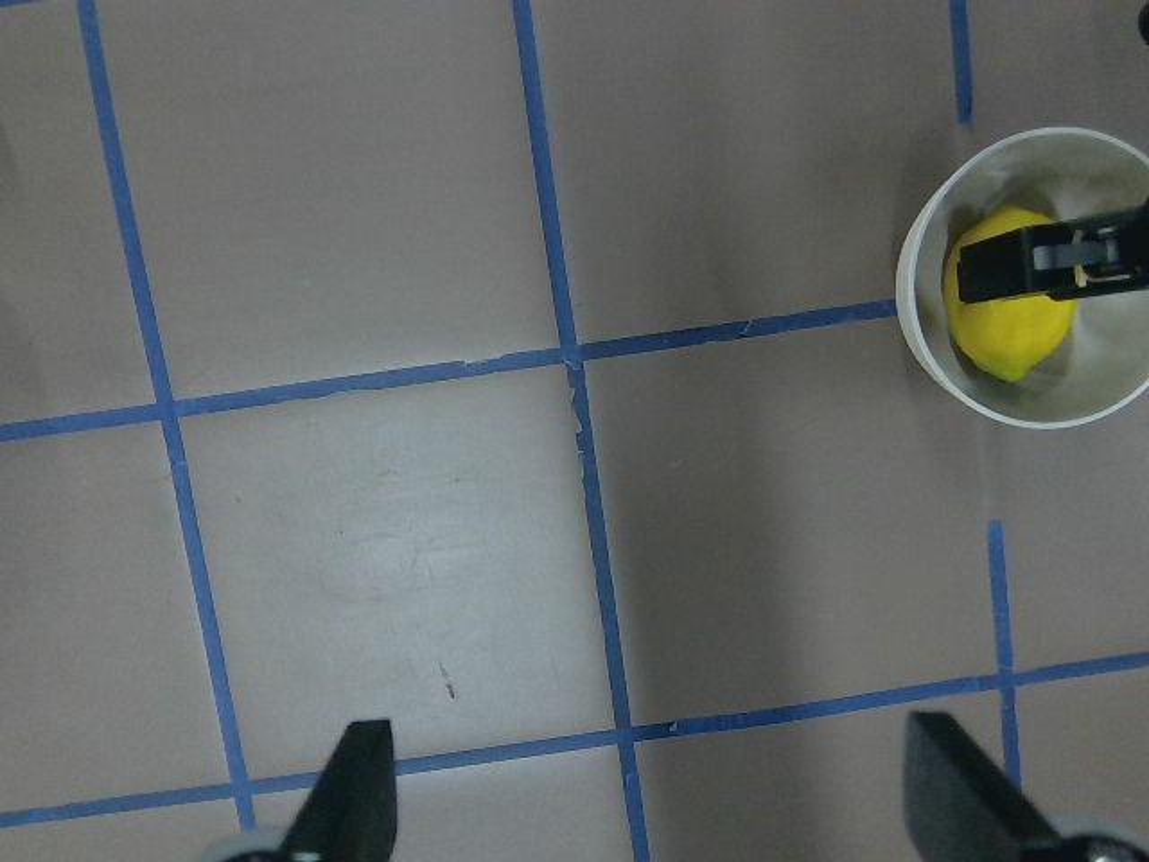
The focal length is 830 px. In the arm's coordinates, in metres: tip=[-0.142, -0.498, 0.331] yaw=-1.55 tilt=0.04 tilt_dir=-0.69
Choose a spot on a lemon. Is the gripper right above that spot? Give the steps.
Lemon: pixel (1008, 336)
Spot straight below the gripper: (589, 483)
Offset right in the picture ≈ 0.221 m
Offset up in the picture ≈ 0.082 m
Picture right, in the arm's axes = (cos(yaw), sin(yaw)) = (cos(-1.55), sin(-1.55)) = (0.021, -1.000)
Picture up, in the arm's axes = (-sin(yaw), cos(yaw)) = (1.000, 0.021)
Move = offset right * picture right + offset up * picture up = 0.221 * (0.021, -1.000) + 0.082 * (1.000, 0.021) = (0.087, -0.219) m
Goal = tip + move = (-0.142, -0.498) + (0.087, -0.219) = (-0.055, -0.717) m
Length of the move = sqrt(0.087^2 + (-0.219)^2) = 0.236 m
Lined up (within 0.02 m)? 0.236 >= 0.02, so no
